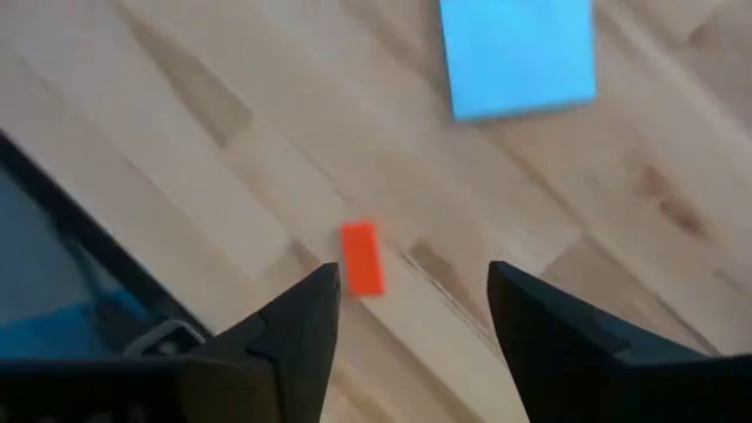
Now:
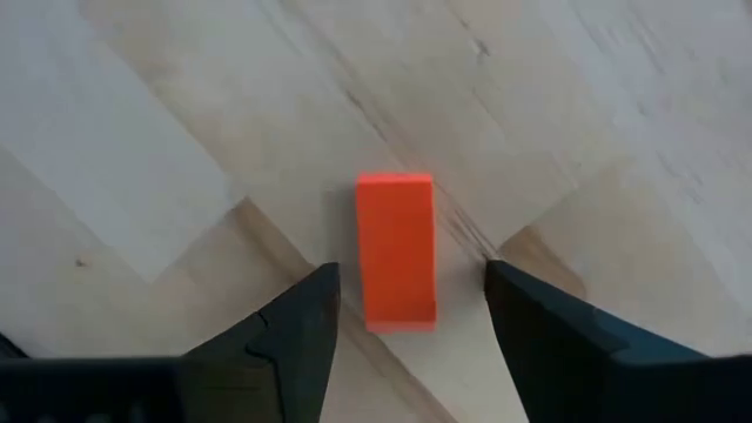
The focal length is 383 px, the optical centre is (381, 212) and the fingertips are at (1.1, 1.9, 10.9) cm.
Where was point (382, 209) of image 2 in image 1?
[352, 241]
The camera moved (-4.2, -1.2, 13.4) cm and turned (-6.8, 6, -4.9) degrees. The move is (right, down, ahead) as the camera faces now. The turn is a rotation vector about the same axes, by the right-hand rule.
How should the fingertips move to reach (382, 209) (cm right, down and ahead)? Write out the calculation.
In image 1: (352, 241)
Lens distortion: small
With the camera's turn undone = (352, 241) rotated by (6.8, -6, 4.9) degrees = (311, 191)
Shift in x = 311 − 382 = -71 px
Pixels from centre = 311 − 381 = -70 px
Depth = (focal length × move right − pixels from centre × move ahead) / shift = (383 × (-4.2) − (-70) × 13.4) / (-71) = (-1608.6 − (-938)) / (-71) = -670.6 / (-71) = 9.4 cm
Right of the camera = (x − centre x) × depth / focal length = (382 − 381) × 9.4 / 383 = 0.0 cm
Down from the camera = (y − centre y) × depth / focal length = (209 − 212) × 9.4 / 383 = -0.1 cm
From the fingertips = (right, down, depth) − fingertips = (0.0, -0.1, 9.4) − (1.1, 1.9, 10.9) = (-1.1, -2.0, -1.5) cm
Between the fingers? no
